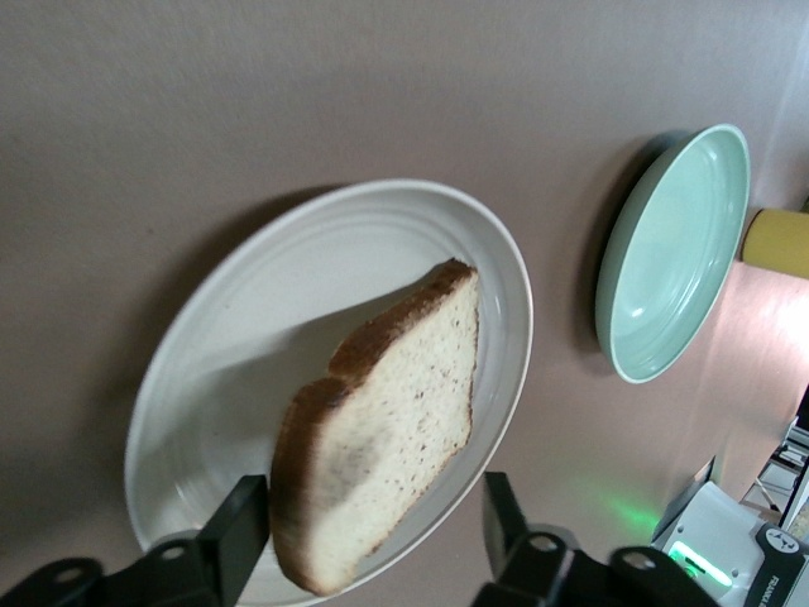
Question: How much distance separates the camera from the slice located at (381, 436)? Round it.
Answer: 18 centimetres.

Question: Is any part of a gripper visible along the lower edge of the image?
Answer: Yes, black gripper fingers.

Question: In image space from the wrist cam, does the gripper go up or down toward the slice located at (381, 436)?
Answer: Up.

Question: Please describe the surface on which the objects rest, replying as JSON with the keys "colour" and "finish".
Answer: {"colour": "greyish-brown", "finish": "smooth, slightly shiny"}

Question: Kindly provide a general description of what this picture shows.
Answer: The picture shows a slice of bread on a white plate between black gripper fingers, with a pale green dish, a yellow object and part of a white robot with a green light to the right.

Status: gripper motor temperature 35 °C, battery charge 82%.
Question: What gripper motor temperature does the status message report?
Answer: The reported gripper motor temperature is 35 °C.

